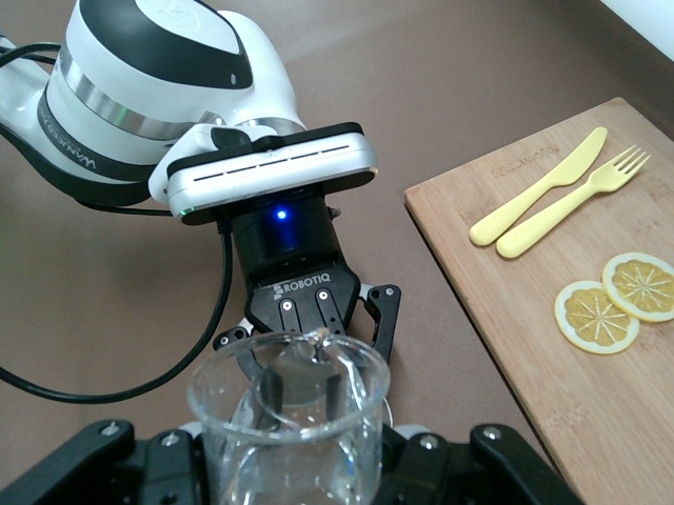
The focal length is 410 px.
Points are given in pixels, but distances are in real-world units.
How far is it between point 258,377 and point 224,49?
22.5 cm

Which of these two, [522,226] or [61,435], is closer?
[522,226]

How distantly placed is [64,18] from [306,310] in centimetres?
87.2

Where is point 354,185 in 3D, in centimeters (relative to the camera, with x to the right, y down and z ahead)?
(0.9, -4.2, 24.9)

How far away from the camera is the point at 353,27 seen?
572 millimetres

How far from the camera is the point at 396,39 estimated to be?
0.542m

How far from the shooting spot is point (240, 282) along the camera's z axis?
42.2 centimetres

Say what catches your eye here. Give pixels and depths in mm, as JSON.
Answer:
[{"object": "cup", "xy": [291, 420], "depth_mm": 139}]

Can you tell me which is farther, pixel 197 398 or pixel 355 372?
pixel 355 372

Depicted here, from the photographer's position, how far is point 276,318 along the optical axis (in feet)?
0.841

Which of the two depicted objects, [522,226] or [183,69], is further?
[522,226]

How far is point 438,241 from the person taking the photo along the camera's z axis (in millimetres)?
375

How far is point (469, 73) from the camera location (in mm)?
486

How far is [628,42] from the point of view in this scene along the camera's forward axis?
0.454m

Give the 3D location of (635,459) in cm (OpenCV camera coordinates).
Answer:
(19.9, 13.8, 27.1)

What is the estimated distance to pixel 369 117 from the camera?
48.9cm

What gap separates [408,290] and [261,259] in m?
0.173

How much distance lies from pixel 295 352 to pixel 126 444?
0.219ft
